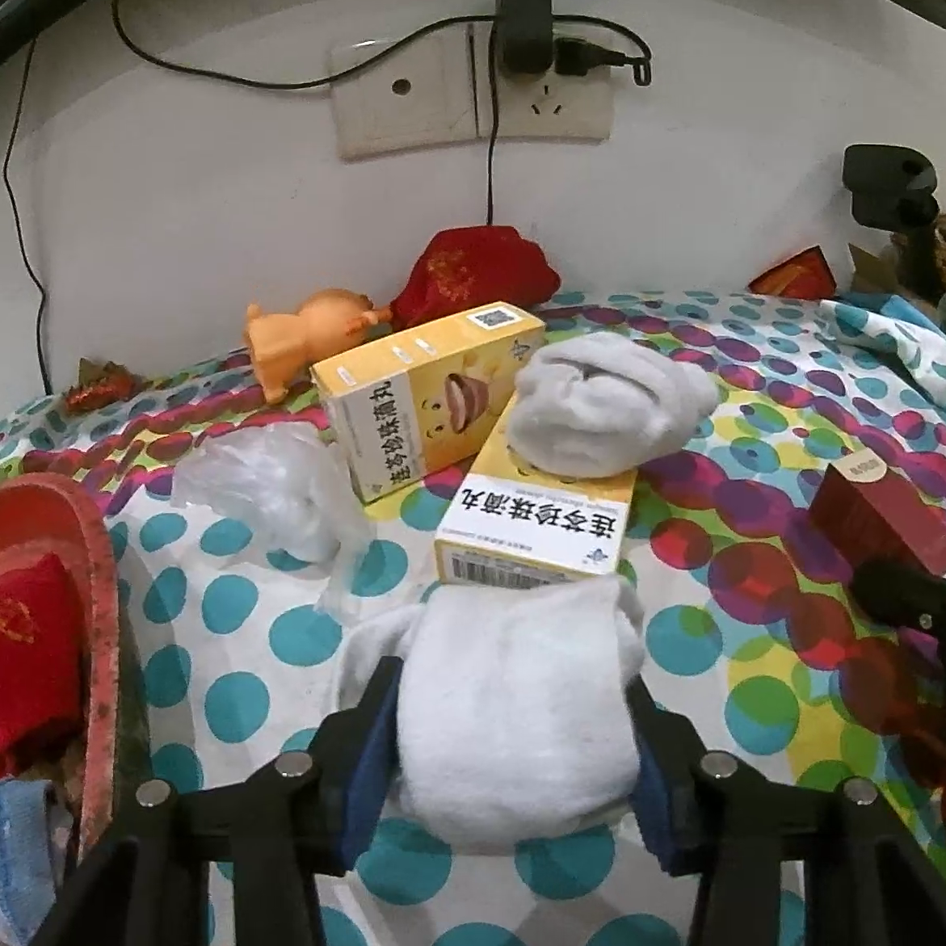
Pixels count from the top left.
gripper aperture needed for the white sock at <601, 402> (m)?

0.055 m.

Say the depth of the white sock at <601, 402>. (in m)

0.129 m.

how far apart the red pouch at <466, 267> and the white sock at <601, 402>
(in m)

0.163 m.

